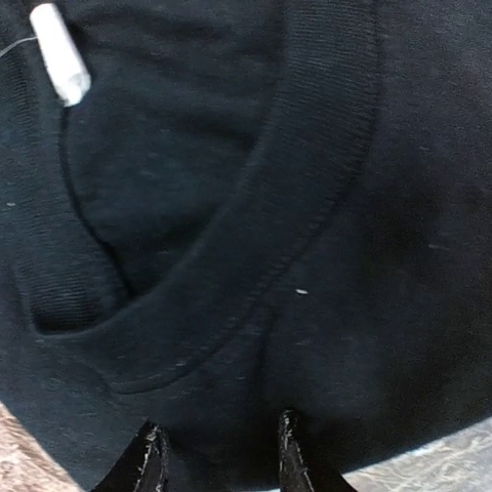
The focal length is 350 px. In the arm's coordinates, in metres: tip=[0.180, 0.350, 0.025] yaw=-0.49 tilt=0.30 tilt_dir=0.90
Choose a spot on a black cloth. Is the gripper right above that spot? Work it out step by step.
Black cloth: pixel (365, 284)
Going straight down, the gripper lands at: (223, 424)
Offset right in the image ≈ 0.032 m
Offset up in the image ≈ 0.046 m
Image right, in the arm's axes = (cos(yaw), sin(yaw)) = (cos(-0.49), sin(-0.49)) = (0.882, -0.471)
Image up, in the arm's axes = (-sin(yaw), cos(yaw)) = (0.471, 0.882)
Move = offset right * image right + offset up * image up = 0.032 * (0.882, -0.471) + 0.046 * (0.471, 0.882) = (0.050, 0.025) m
New position = tip + move = (0.180, 0.350) + (0.050, 0.025) = (0.230, 0.375) m
Distance to move = sqrt(0.050^2 + 0.025^2) = 0.056 m
Lined up (within 0.02 m)? 0.056 >= 0.02, so no
